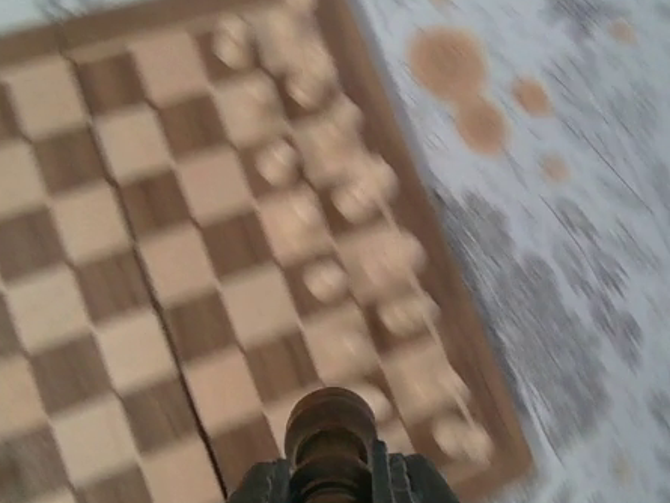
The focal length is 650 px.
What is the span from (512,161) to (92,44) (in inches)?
9.14

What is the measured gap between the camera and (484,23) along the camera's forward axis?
1.266ft

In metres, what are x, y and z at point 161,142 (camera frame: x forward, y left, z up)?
(0.306, 0.082, 0.052)

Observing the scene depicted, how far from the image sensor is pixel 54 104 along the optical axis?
29.9cm

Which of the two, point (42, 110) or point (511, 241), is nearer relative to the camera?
point (42, 110)

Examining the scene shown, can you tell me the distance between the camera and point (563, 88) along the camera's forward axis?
39.0 cm

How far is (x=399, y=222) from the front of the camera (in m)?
0.327

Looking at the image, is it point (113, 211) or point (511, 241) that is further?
point (511, 241)

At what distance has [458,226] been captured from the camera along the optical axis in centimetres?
35.9

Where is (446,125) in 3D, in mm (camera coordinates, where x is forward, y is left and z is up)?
(368, -63, 71)

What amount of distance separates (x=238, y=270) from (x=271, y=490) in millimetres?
231

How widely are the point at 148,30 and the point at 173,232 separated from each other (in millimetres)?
101

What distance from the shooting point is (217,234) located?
0.304 metres

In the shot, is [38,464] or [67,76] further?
[67,76]

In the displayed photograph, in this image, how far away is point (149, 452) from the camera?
0.281m

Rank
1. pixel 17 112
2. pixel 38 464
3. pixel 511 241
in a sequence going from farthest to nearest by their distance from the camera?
pixel 511 241 > pixel 17 112 > pixel 38 464

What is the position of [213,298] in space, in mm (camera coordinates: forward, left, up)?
(299, 57, -22)

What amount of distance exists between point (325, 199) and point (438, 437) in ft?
0.417

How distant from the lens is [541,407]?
350mm

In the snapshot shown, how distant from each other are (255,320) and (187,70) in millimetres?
126

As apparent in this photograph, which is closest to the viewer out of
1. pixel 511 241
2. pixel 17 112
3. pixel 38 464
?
pixel 38 464

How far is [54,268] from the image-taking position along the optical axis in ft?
0.938

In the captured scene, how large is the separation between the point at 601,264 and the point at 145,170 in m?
0.257
